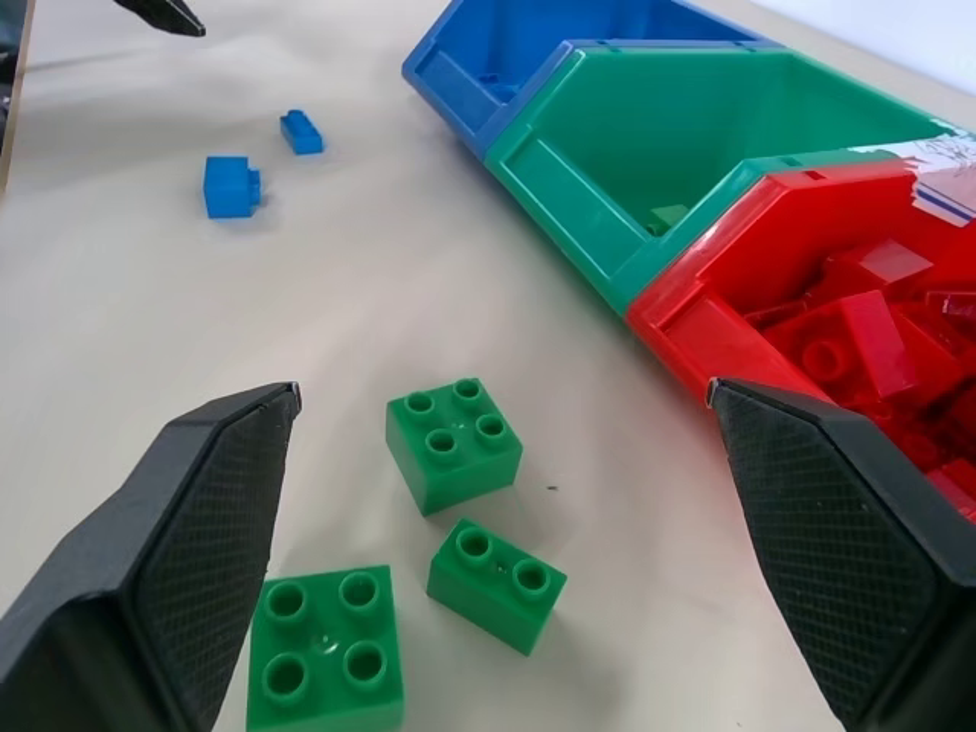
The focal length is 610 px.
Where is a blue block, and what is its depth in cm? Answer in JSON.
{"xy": [232, 186], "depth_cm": 26.5}
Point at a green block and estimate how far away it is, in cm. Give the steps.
Pixel: (327, 674)
Edge pixels: (252, 648), (397, 648)
Apparent size = 397 - 252 = 145 px
True size ≈ 3.0 cm
Depth = focal length · true size / apparent size = 610 · 3.0 / 145 = 12.6 cm
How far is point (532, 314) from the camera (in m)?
0.248
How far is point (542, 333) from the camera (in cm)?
24.0
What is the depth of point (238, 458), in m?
0.077
